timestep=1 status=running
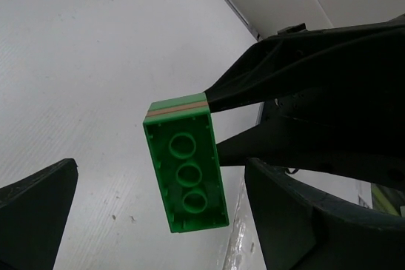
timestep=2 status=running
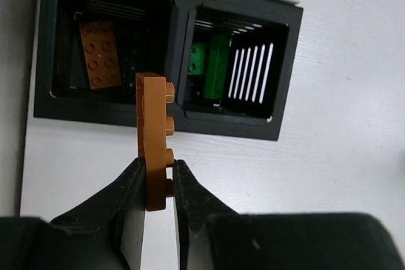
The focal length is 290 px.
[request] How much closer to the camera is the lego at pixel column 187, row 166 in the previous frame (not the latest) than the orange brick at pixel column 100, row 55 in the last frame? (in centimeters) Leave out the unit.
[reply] 14.3
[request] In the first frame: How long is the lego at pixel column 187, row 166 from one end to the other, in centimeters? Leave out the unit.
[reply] 6.9
